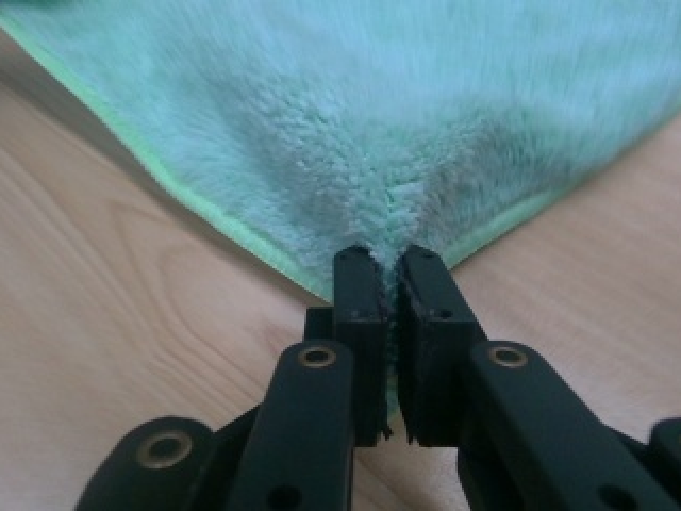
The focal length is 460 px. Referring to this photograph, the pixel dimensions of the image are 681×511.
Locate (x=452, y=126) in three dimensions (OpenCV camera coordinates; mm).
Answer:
(32, -37, 131)

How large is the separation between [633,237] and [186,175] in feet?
0.421

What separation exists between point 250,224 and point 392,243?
38mm

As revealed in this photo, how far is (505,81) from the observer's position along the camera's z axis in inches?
5.76

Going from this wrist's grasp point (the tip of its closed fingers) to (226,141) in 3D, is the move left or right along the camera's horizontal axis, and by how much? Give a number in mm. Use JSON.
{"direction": "left", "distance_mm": 44}

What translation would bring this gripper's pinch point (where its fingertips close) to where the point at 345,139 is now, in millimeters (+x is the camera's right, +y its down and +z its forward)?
(-8, -39, 16)

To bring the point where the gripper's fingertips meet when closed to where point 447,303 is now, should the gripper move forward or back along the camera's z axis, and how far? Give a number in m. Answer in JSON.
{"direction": "back", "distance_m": 0.034}

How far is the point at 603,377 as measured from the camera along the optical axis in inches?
4.25

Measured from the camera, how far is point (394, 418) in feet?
0.293

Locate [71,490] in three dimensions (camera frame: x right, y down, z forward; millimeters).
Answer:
(-61, 54, 105)

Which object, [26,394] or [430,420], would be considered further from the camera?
[26,394]

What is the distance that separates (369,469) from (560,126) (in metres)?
0.103

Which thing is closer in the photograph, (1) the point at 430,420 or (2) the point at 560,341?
(1) the point at 430,420

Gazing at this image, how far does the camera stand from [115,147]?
0.167 meters

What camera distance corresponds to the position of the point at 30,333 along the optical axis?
12.8cm

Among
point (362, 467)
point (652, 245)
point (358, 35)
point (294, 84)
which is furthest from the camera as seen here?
point (358, 35)

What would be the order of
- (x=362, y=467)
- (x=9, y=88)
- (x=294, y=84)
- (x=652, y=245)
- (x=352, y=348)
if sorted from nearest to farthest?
1. (x=352, y=348)
2. (x=362, y=467)
3. (x=652, y=245)
4. (x=294, y=84)
5. (x=9, y=88)

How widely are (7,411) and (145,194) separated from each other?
72mm

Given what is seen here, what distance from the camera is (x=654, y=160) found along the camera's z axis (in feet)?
0.461

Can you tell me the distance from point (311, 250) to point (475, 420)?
0.183ft

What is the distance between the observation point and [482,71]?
0.153 meters

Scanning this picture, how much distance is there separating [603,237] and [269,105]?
10.4 cm

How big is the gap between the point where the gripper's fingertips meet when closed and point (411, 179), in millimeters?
27

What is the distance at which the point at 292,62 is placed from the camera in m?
0.156

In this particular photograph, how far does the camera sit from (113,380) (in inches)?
4.67

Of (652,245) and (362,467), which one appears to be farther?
(652,245)

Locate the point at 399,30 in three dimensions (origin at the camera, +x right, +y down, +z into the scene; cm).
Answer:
(2.2, -8.3, 16.9)
